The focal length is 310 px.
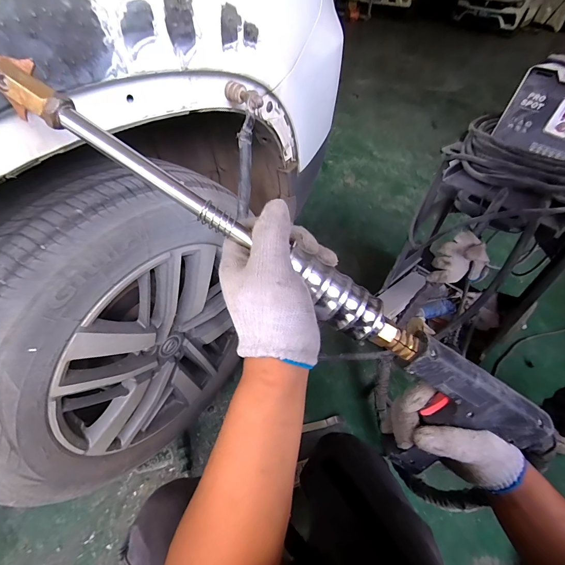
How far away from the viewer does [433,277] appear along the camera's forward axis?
698 mm

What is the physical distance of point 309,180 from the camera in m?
0.881

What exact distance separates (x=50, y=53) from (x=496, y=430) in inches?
21.04

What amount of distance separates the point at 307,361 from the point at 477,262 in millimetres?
575

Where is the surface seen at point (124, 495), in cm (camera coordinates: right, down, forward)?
(-39.7, 54.1, 76.3)

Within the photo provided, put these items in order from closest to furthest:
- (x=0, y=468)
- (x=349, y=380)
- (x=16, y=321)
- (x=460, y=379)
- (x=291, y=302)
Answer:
(x=291, y=302), (x=460, y=379), (x=16, y=321), (x=0, y=468), (x=349, y=380)

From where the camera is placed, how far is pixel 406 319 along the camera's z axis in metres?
0.797

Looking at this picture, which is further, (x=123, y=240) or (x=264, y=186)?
(x=264, y=186)

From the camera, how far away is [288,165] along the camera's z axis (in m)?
0.718

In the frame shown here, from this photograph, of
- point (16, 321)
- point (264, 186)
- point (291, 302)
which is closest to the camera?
point (291, 302)

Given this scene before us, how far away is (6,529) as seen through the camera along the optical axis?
71.7cm

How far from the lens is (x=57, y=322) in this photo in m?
0.419

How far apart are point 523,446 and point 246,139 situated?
511 millimetres

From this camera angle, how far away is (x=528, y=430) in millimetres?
292

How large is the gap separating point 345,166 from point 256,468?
2227mm

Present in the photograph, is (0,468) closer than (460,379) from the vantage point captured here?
No

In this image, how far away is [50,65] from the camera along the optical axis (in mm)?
277

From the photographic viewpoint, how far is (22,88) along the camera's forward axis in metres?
0.233

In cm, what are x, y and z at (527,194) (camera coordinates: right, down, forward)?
(49.2, -17.4, 62.5)

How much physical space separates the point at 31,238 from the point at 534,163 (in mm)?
860

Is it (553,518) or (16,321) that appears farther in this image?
(16,321)

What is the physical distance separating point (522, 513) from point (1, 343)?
627mm

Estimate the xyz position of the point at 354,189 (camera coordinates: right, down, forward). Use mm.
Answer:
(445, -560, 1943)
